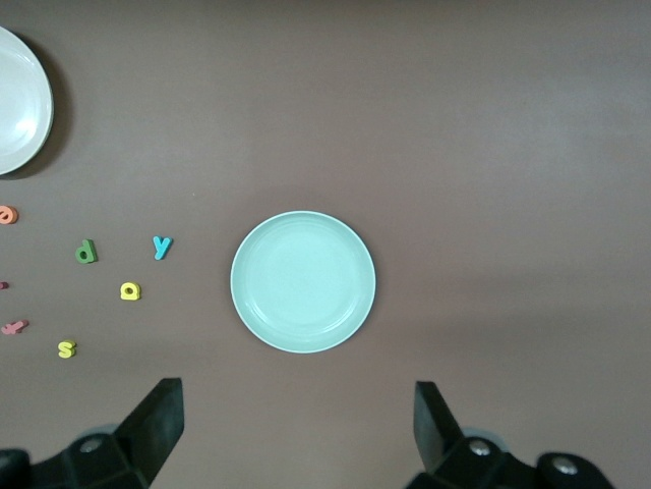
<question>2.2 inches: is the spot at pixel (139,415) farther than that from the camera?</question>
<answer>Yes.</answer>
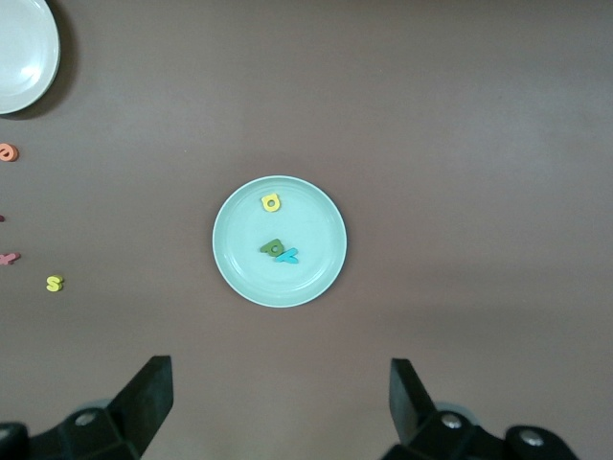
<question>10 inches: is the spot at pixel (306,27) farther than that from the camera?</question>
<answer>Yes.</answer>
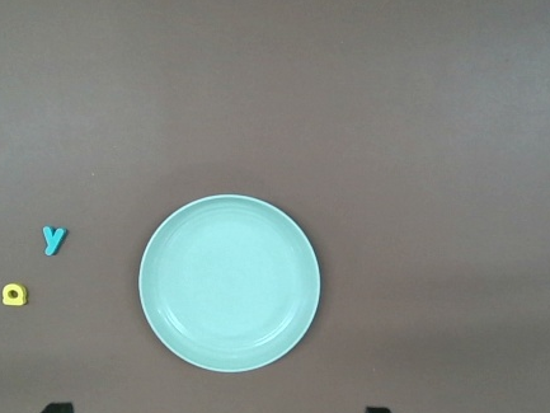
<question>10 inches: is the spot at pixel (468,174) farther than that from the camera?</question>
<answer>Yes.</answer>
